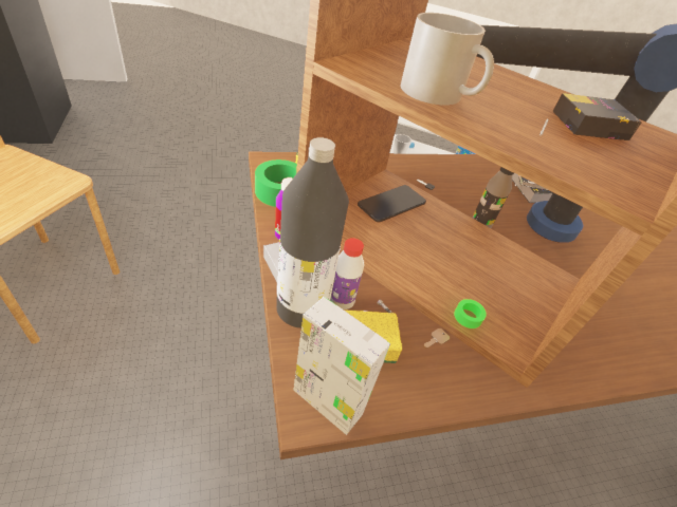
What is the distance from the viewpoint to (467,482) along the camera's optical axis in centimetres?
132.6

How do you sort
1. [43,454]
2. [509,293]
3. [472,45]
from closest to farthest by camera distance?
1. [472,45]
2. [509,293]
3. [43,454]

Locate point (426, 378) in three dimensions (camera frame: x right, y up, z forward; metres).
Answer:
(0.137, -0.194, 0.641)

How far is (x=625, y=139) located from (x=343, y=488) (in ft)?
3.857

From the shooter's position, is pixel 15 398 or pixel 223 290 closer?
pixel 15 398

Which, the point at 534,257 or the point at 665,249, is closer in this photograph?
the point at 534,257

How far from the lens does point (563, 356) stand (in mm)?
709

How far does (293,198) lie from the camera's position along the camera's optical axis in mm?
519

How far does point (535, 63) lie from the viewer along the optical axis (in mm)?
811

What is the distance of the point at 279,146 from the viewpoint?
2.637m

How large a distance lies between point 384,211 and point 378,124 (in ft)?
0.613

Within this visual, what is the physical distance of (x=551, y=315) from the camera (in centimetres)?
75.1

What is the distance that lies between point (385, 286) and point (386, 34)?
45.2 centimetres

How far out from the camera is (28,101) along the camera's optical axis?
7.030ft

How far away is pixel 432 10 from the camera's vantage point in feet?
6.218

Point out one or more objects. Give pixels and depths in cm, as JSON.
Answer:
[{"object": "bottle", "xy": [494, 198], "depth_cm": 87.8}, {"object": "box", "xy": [337, 363], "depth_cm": 48.1}]

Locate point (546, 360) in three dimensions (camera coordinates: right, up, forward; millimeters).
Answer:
(303, -157, 605)

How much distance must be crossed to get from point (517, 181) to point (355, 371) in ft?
2.748
